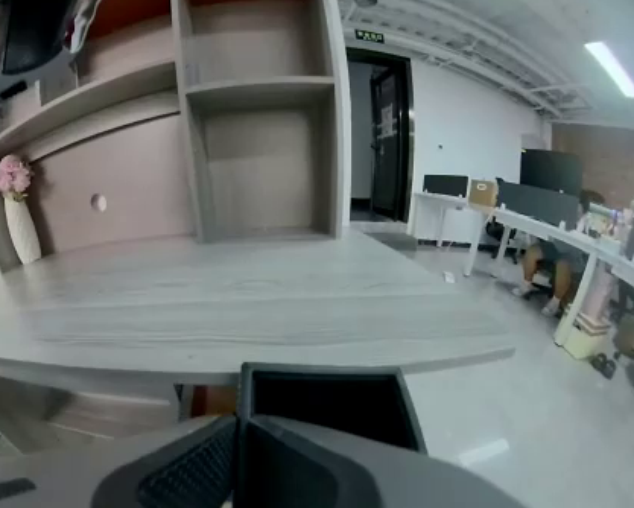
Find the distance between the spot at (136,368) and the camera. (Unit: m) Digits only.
0.09
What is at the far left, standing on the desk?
It is a white vase with pink flowers.
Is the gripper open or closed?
The gripper appears to be closed.
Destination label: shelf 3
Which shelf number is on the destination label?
The destination label says shelf 3.
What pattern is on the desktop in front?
Light grey wood grain
